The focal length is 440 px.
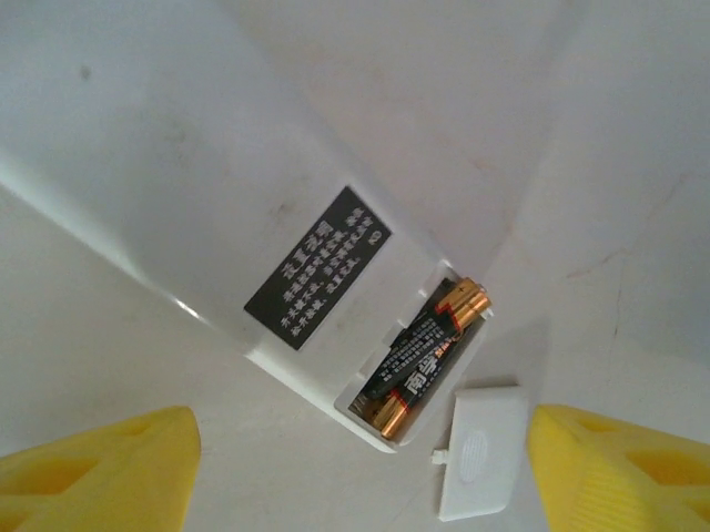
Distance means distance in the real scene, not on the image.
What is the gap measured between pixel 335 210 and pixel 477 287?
0.153ft

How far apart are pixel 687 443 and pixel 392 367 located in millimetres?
65

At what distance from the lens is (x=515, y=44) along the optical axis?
142mm

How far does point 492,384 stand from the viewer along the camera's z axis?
0.525 feet

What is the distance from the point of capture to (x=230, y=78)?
88 millimetres

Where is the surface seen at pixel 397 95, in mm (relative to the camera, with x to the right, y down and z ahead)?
(12, -49, 125)

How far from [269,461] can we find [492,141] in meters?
0.121

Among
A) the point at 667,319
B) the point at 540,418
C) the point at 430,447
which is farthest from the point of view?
the point at 667,319

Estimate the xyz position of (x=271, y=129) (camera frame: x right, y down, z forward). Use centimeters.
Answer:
(-1.8, -2.9, 9.3)

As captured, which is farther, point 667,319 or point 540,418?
point 667,319

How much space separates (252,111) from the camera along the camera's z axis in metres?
0.090

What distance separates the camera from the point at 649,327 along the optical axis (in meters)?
0.202

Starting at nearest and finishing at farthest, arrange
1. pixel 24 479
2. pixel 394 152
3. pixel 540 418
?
pixel 24 479 < pixel 540 418 < pixel 394 152

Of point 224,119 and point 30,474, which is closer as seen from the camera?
point 30,474

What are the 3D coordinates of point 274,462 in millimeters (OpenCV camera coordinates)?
(-23, 57, 124)

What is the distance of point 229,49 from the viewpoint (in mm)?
87

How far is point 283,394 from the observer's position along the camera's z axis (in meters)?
0.122

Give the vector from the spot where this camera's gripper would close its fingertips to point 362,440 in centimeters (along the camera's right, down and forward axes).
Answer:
(0.1, 2.0, 4.4)

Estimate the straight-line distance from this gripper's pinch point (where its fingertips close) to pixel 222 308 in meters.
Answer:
0.040

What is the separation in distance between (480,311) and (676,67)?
6.06 inches

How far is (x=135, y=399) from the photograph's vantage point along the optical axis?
4.14 inches

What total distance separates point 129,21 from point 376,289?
2.99 inches

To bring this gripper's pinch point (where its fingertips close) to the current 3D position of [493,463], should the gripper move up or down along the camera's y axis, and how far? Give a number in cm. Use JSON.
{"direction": "down", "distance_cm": 3.7}

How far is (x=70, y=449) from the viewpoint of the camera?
72 millimetres

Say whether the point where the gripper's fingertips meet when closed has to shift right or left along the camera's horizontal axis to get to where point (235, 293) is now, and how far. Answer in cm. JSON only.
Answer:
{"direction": "left", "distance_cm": 2.7}

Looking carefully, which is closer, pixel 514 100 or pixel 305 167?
pixel 305 167

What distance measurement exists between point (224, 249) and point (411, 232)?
0.047 metres
